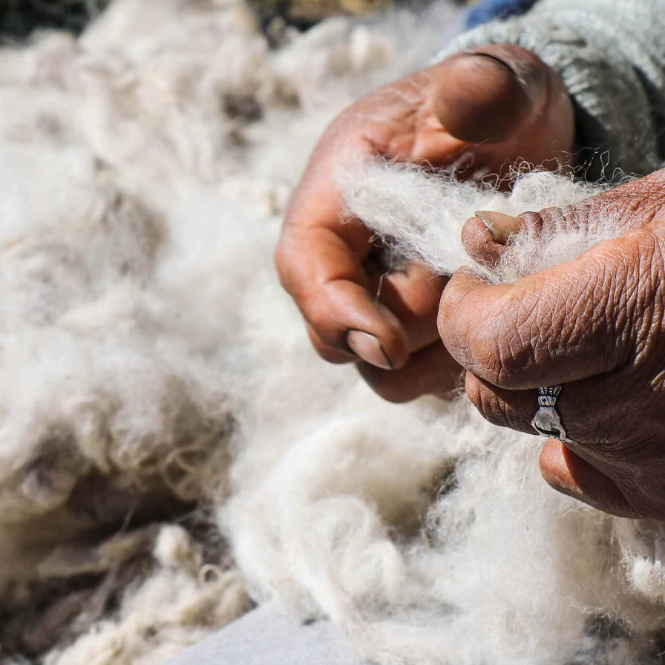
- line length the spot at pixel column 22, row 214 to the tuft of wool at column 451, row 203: 213 mm
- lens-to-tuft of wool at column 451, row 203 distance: 352 mm
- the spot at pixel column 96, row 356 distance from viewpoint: 449 mm
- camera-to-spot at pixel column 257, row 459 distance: 440 mm
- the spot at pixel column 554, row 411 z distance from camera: 305 mm
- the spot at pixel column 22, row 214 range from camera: 507 mm
